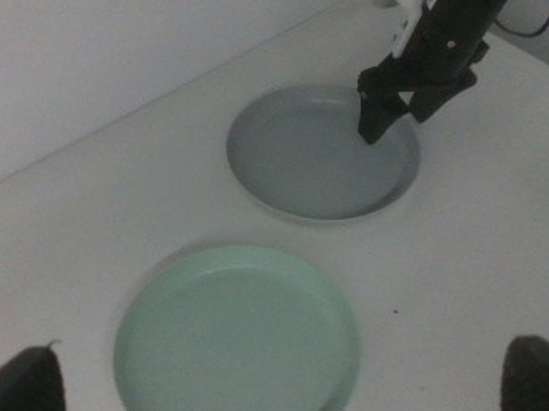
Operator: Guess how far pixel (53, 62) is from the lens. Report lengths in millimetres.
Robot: About 660 millimetres.
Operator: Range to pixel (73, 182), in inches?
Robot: About 27.6 inches.
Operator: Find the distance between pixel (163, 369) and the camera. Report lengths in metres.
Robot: About 0.555 metres.
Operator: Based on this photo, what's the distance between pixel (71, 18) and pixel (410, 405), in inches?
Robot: About 17.3 inches.
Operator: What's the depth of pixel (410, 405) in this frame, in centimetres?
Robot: About 54.1 centimetres.
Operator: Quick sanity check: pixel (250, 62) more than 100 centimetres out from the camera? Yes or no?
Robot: No.
